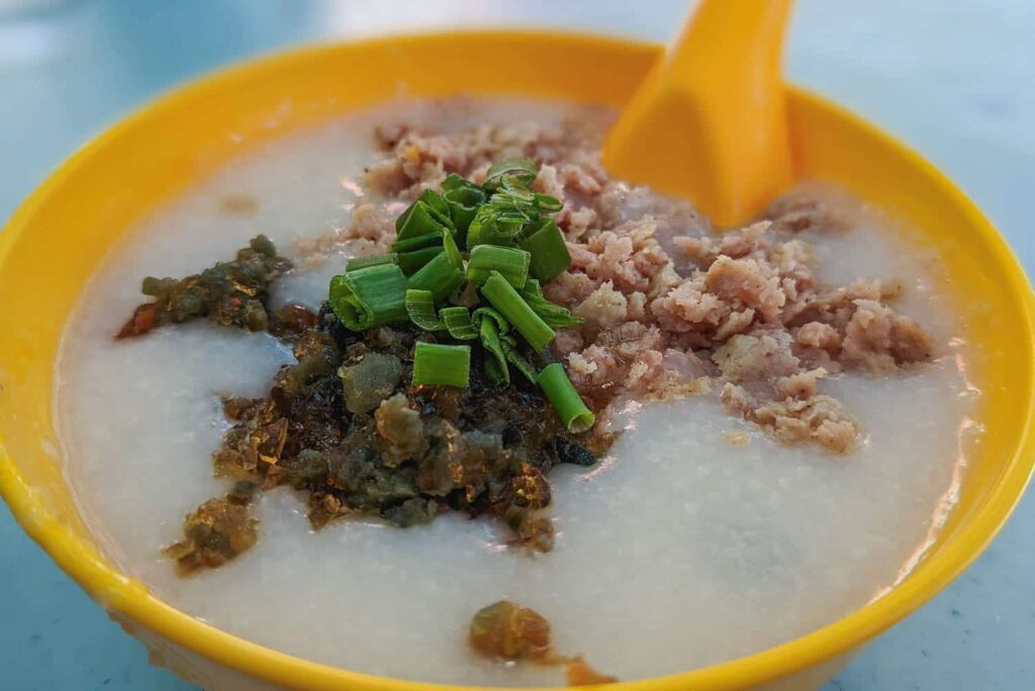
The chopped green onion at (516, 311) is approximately 0.4 cm in width.
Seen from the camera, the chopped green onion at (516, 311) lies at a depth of 19.4 cm.
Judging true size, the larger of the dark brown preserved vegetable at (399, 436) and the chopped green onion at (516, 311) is the dark brown preserved vegetable.
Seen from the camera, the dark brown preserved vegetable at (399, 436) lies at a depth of 18.0 cm.
